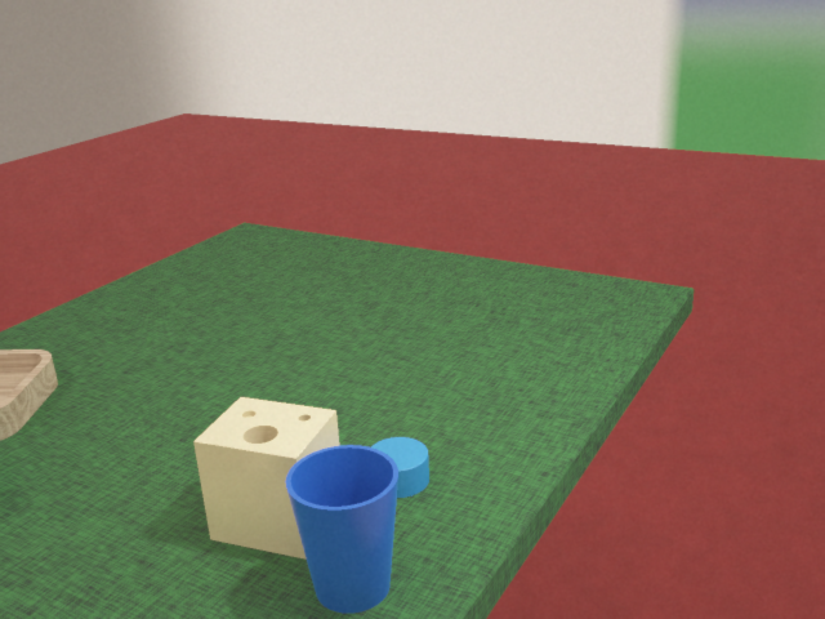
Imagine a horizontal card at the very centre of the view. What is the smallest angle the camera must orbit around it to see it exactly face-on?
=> 67°.
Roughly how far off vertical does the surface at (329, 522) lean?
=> 7°.
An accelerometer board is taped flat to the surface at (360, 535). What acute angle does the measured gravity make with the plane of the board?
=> 7°.
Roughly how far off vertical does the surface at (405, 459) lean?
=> 90°.
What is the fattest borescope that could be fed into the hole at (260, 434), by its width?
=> 0.023 metres.
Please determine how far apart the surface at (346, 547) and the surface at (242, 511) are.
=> 0.108 metres.
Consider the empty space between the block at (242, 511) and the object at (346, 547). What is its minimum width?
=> 0.009 metres.
